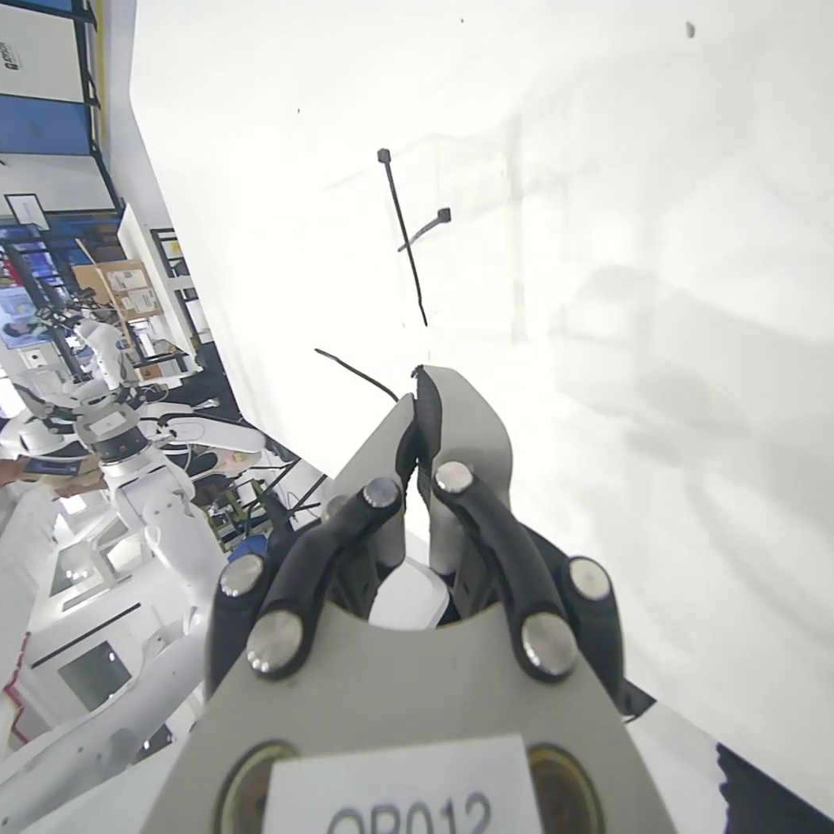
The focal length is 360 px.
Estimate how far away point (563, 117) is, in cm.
13.5
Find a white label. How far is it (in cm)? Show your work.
Position in the image: (403, 790)
Edge pixels: (268, 784), (532, 784)
Apparent size = 532 − 268 = 264 px
True size ≈ 3.3 cm
Distance from the camera = focal length × true size / apparent size = 360 × 3.3 / 264 = 4.5 cm
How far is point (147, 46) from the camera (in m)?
0.43
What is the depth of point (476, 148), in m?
0.16
